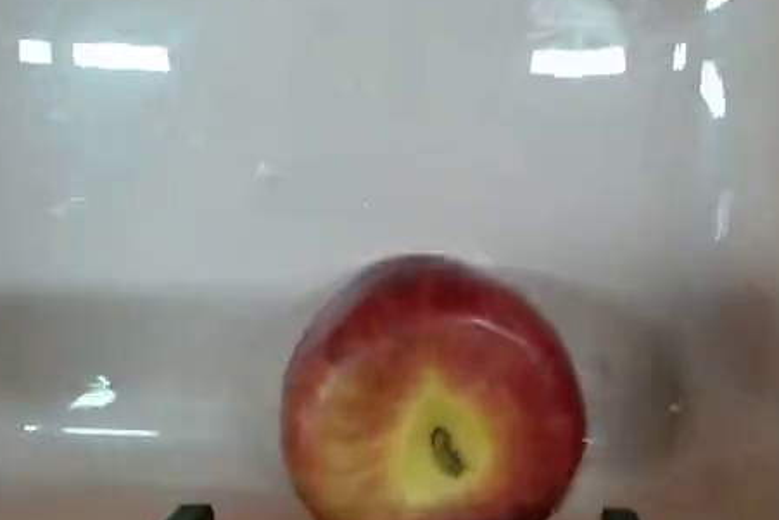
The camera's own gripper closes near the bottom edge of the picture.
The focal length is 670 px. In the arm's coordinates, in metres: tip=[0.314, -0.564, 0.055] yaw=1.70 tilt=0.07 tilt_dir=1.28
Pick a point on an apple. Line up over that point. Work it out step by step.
Apple: at (434, 413)
Where the gripper would land: (411, 518)
Error right in the picture ≈ 0.005 m
Error up in the picture ≈ 0.030 m
Picture right, in the arm's axes = (cos(yaw), sin(yaw)) = (cos(1.70), sin(1.70)) = (-0.129, 0.992)
Picture up, in the arm's axes = (-sin(yaw), cos(yaw)) = (-0.992, -0.129)
Move = error right · picture right + error up · picture up = 0.005 · (-0.129, 0.992) + 0.030 · (-0.992, -0.129) = (-0.030, 0.001) m
New position = tip + move = (0.314, -0.564) + (-0.030, 0.001) = (0.284, -0.563) m
Length of the move = √((-0.030)² + 0.001²) = 0.030 m
Already lined up (within 0.02 m)? 0.030 ≥ 0.02, so no
